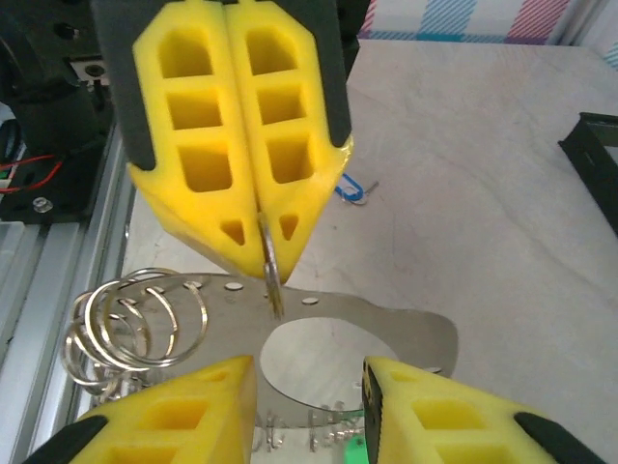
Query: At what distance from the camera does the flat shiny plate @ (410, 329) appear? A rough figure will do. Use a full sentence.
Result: The picture puts the flat shiny plate @ (410, 329) at a depth of 29 cm.
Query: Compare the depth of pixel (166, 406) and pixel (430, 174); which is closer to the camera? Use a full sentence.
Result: Between pixel (166, 406) and pixel (430, 174), the one more in the foreground is pixel (166, 406).
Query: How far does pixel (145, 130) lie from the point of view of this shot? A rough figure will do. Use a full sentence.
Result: The camera is separated from pixel (145, 130) by 8 cm.
